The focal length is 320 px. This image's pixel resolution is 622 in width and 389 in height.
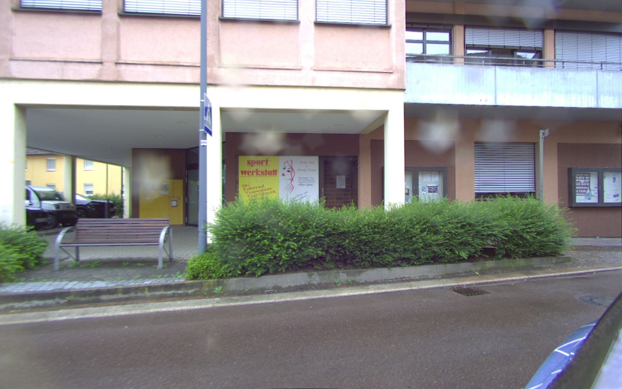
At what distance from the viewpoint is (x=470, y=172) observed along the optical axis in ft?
32.7

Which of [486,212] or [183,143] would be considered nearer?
[486,212]

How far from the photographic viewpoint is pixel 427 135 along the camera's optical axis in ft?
32.3

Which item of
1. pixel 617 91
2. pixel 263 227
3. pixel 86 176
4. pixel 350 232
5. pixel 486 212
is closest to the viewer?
pixel 263 227

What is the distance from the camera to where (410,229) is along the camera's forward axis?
5.82m

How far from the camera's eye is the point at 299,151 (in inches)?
375

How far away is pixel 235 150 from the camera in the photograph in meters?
9.39

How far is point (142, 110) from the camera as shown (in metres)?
7.12

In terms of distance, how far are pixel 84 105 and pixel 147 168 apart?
19.4 ft

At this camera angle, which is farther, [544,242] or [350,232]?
[544,242]

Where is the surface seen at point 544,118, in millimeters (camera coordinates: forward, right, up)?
(10206, 7543, 2205)

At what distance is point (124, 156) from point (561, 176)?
1733 centimetres

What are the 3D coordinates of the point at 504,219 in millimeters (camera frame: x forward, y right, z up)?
(6523, 4001, -557)

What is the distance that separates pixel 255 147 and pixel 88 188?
33.6 m

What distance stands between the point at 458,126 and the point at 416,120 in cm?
137

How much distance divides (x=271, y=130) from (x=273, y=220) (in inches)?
187

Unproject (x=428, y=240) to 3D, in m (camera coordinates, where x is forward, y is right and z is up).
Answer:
(5.85, 2.21, -0.86)

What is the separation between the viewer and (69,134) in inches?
384

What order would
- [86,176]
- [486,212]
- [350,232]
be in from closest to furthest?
1. [350,232]
2. [486,212]
3. [86,176]

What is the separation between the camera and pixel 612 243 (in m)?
8.79

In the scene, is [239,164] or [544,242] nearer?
[544,242]

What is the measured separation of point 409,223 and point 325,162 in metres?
5.17

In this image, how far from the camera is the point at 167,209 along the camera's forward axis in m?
12.3
